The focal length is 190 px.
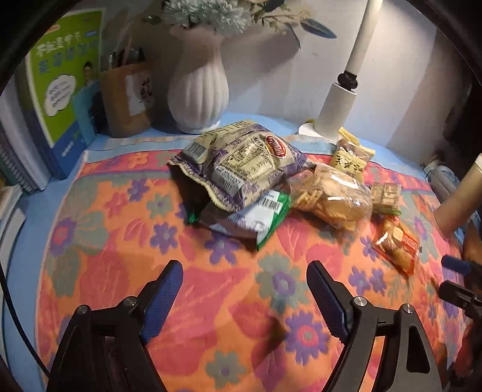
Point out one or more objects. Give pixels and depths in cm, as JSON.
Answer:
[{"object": "flowered cloth", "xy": [120, 241], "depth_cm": 13.8}, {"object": "white ribbed vase", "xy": [197, 93], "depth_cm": 20.4}, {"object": "brown pen holder", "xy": [127, 99], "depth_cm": 20.0}, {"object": "small bar", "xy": [385, 196], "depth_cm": 18.2}, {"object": "purple-and-cream bag", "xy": [241, 162], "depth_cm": 15.0}, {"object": "white lamp post", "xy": [340, 103], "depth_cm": 23.0}]

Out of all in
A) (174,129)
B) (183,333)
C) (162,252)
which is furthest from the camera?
(174,129)

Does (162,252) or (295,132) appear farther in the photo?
(295,132)

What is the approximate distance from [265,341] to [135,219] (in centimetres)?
15.2

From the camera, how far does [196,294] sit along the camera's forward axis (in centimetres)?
12.6

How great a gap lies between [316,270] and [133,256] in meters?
0.139

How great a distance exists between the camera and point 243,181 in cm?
13.8

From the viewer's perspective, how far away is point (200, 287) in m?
0.130

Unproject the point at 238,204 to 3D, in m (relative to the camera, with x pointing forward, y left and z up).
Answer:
(0.133, 0.003, 0.007)

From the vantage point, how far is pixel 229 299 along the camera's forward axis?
12.8cm

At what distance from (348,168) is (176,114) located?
25.0 centimetres

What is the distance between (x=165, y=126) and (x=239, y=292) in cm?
28.0

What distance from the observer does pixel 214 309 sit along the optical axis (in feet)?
0.399

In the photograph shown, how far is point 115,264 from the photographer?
0.409 feet

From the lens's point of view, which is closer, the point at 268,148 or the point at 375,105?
the point at 268,148

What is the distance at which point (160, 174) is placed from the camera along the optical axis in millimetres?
186

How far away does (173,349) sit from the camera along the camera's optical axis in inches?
3.84

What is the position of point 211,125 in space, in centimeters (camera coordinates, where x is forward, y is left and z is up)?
(26.4, 4.8, 13.7)
